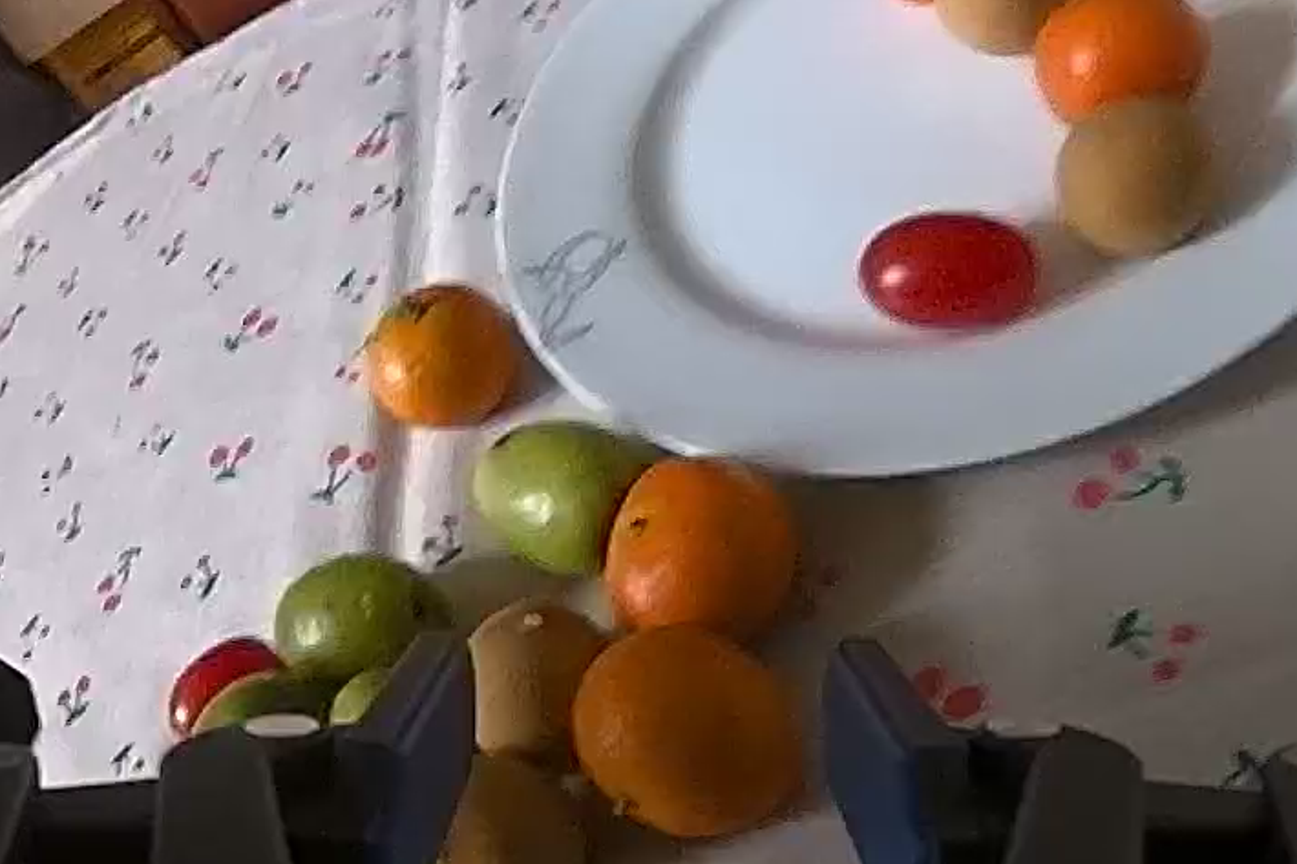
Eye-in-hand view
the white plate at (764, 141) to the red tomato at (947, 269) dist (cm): 7.8
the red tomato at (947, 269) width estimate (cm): 2.0
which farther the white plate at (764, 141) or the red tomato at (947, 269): white plate
